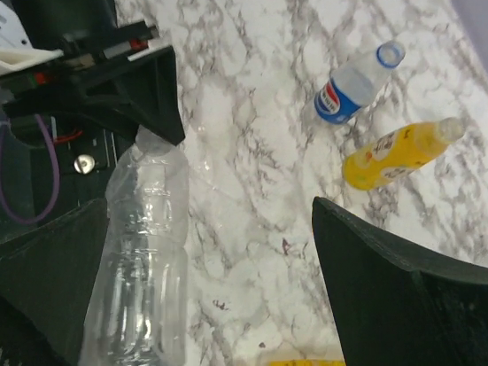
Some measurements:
1. Does the bottle at (x=356, y=81) need a smaller clear spot on the shelf than the cap at (x=391, y=50) before the robot sets it down?
no
2. With the bottle at (x=356, y=81) in the right hand and the cap at (x=391, y=50) in the left, each pinched across its width, which hand has the smaller gap between its fingers, left arm or right arm?
left arm
